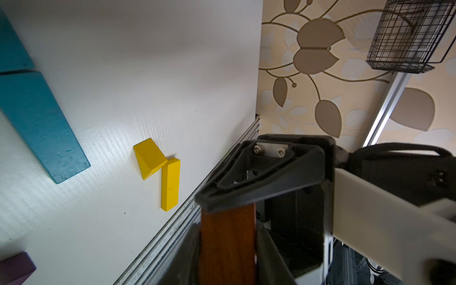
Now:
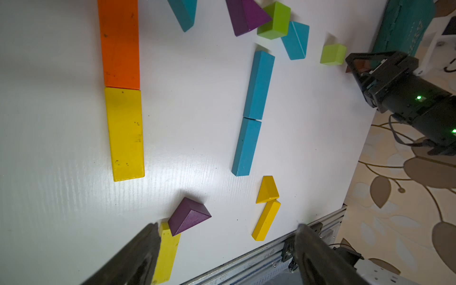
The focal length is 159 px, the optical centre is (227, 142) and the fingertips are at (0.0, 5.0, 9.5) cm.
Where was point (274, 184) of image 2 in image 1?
[155, 147]
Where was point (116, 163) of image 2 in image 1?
out of view
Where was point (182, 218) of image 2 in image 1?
out of view
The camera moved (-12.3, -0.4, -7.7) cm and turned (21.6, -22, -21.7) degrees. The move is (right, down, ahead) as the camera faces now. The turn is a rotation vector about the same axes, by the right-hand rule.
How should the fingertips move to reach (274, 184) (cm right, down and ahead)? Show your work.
Match in image 1: (155, 147)
Lens distortion: small
Without the rotation = (155, 147) rotated by (-21.6, 22, 21.7) degrees = (210, 191)
Shift in x = 210 − 274 = -64 px
Pixels from centre = 210 − 227 = -17 px
Depth = (focal length × move right − pixels from centre × move ahead) ÷ shift = (159 × (-12.3) − (-17) × (-7.7)) ÷ (-64) = (-1955.7 − 130.9) ÷ (-64) = -2086.6 ÷ (-64) = 32.6 cm
Right of the camera ≈ 9.5 cm
Down from the camera ≈ 8.1 cm
Offset = (right, down, depth) − fingertips = (9.5, 8.1, 32.6) − (0.0, 5.0, 9.5) = (9.5, 3.1, 23.1) cm
Between the fingers? no
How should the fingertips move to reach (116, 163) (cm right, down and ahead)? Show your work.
Match in image 1: out of view, so can't triangulate
Depth by eye ≈ 16.4 cm
Right of the camera ≈ -11.5 cm
Down from the camera ≈ 2.0 cm
Offset = (right, down, depth) − fingertips = (-11.5, 2.0, 16.4) − (0.0, 5.0, 9.5) = (-11.5, -3.0, 6.9) cm
Between the fingers? no
